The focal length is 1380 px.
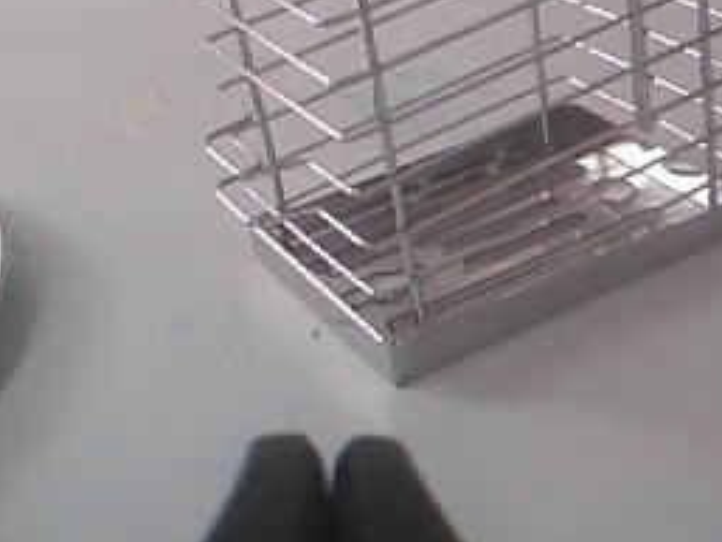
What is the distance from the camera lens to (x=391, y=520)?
94 mm

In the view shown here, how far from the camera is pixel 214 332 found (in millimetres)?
482

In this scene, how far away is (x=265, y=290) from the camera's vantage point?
0.501m

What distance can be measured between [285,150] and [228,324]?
120mm

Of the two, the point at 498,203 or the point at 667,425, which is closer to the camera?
the point at 667,425

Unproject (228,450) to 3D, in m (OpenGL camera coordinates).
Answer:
(-0.041, -0.055, -0.430)

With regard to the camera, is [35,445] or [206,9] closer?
[35,445]

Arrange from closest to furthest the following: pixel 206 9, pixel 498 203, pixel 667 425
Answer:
pixel 667 425 < pixel 498 203 < pixel 206 9

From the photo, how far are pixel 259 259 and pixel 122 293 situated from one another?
0.173 feet

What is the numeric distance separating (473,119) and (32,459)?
0.249 metres

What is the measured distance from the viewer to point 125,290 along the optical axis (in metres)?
0.507

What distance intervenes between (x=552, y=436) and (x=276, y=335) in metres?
0.106

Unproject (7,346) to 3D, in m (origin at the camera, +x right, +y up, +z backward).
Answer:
(-0.124, -0.026, -0.483)

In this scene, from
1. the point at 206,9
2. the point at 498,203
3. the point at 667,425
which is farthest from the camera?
the point at 206,9

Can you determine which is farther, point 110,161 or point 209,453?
point 110,161

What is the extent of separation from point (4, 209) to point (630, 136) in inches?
10.15

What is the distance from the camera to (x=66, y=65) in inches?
27.09

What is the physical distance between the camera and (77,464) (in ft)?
1.403

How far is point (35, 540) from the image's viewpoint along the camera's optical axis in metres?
0.400

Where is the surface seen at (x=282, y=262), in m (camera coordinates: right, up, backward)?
(-0.029, 0.003, -0.504)

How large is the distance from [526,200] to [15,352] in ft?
0.643

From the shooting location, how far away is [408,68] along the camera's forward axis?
2.117ft

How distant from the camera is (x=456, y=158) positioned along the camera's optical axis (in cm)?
55.2
